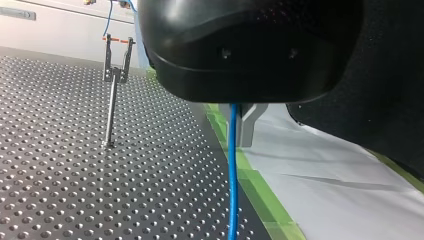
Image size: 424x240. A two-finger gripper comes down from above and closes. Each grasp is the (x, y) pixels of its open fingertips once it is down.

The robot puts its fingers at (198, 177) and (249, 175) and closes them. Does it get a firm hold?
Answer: Yes

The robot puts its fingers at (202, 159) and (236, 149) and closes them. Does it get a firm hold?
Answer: No

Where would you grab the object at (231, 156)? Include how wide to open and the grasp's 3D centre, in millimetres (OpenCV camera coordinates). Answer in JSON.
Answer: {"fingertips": [[214, 165], [247, 183]], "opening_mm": 27, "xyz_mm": [11, 32, 216]}

